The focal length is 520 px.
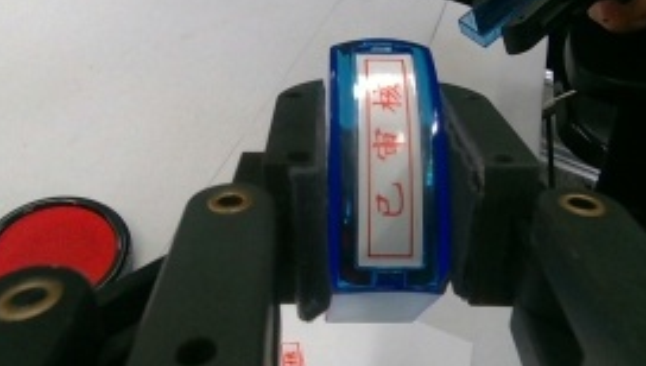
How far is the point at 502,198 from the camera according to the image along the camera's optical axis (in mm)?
82

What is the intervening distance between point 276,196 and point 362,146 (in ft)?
0.068

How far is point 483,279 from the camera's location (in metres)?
0.088

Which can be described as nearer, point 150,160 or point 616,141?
point 150,160

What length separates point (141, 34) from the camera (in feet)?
1.279

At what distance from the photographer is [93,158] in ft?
1.008

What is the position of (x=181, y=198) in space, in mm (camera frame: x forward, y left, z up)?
(299, 81, -9)

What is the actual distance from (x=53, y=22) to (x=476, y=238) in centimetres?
39.2

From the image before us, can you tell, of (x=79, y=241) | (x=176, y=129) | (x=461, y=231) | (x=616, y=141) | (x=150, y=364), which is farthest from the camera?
(x=616, y=141)

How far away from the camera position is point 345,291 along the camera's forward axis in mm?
95

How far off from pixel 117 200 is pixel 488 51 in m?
0.337

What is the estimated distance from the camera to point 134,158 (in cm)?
31.2

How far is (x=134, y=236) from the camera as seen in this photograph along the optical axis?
277 mm

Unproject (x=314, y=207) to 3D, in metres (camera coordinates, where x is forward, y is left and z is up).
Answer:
(0.085, 0.001, -0.004)

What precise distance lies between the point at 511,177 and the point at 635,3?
28.5 cm

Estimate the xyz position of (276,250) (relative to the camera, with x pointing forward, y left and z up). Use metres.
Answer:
(0.069, 0.006, -0.009)

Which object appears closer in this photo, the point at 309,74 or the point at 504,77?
the point at 309,74

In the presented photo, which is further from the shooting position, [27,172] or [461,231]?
[27,172]

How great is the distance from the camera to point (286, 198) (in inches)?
3.32

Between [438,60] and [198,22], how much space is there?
0.201 m

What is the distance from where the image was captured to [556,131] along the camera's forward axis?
840mm

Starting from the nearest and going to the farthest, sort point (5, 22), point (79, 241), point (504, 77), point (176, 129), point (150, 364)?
point (150, 364) < point (79, 241) < point (176, 129) < point (5, 22) < point (504, 77)

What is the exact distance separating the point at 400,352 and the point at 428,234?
0.185 m
